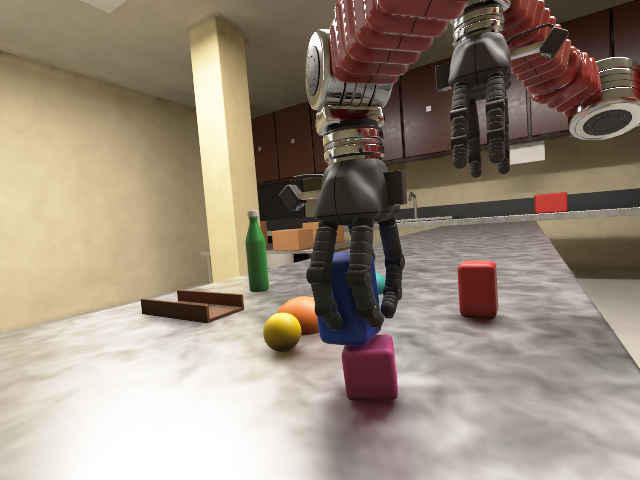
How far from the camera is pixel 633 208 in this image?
3.358 meters

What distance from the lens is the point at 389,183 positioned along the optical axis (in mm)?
309

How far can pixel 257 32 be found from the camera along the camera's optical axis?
409.1 centimetres

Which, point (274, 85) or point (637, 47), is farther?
point (274, 85)

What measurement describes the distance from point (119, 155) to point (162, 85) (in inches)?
51.99

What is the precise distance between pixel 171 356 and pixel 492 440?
413mm

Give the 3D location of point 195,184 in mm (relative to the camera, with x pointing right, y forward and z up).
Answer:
(-2389, 6379, 1065)

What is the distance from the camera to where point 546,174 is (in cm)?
506.0

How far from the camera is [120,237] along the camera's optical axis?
516.4cm

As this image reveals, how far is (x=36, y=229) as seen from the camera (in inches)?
168.54

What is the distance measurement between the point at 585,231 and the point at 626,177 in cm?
86.1

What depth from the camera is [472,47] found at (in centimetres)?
38.6

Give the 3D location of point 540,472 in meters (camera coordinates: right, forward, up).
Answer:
(0.147, 0.221, -0.155)

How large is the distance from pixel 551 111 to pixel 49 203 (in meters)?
6.561

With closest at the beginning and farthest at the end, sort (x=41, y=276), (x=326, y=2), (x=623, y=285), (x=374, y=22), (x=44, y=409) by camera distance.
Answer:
1. (x=374, y=22)
2. (x=44, y=409)
3. (x=326, y=2)
4. (x=623, y=285)
5. (x=41, y=276)

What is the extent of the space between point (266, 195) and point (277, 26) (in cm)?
331.2

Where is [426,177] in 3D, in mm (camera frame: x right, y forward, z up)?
(1919, 5988, 1126)

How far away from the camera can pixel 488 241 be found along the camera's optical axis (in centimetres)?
177.9

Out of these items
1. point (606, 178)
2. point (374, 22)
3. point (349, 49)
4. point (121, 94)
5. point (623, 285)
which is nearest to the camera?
point (374, 22)

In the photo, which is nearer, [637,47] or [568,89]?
[568,89]

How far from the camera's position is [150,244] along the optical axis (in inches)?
219.36

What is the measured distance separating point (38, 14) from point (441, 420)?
506.1 cm

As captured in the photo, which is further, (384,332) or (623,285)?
(623,285)
